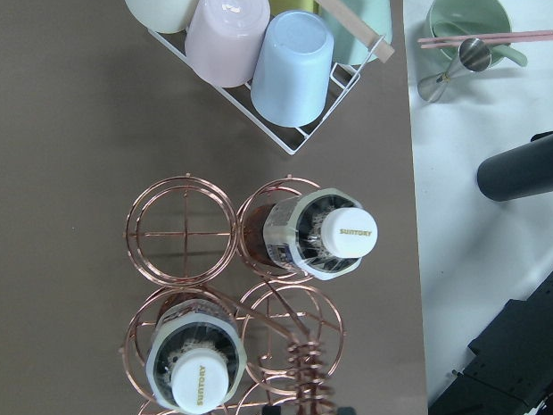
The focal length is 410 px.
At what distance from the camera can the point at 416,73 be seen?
2.110 feet

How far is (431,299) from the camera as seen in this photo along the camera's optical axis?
1.983 ft

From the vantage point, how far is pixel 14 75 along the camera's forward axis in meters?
0.463

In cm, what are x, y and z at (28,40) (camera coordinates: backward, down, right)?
(-47.1, -18.9, -28.1)

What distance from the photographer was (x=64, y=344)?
1.432 ft

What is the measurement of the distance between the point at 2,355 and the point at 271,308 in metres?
0.283

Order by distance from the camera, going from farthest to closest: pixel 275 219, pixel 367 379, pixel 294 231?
pixel 367 379
pixel 275 219
pixel 294 231

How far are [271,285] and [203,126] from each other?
0.661 feet

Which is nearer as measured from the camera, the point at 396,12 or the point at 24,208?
the point at 24,208

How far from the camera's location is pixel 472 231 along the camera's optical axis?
630 millimetres

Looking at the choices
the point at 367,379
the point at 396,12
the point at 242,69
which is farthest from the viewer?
the point at 396,12

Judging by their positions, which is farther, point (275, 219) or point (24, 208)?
point (24, 208)

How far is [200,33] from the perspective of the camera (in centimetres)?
35.9

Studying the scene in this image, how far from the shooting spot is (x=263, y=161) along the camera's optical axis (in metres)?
0.494

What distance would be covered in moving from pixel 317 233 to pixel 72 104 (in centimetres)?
34.4

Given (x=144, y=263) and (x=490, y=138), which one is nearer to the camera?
(x=144, y=263)

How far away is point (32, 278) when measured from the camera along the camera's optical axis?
44.0 centimetres

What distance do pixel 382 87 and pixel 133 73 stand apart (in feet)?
0.996

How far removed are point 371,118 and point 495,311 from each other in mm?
353

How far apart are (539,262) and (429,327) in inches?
8.27

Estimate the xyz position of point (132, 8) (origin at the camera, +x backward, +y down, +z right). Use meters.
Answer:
(-0.400, -0.192, -0.139)

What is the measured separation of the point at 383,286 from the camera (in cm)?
49.5

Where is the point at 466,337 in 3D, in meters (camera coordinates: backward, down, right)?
(-0.605, 0.191, 0.279)
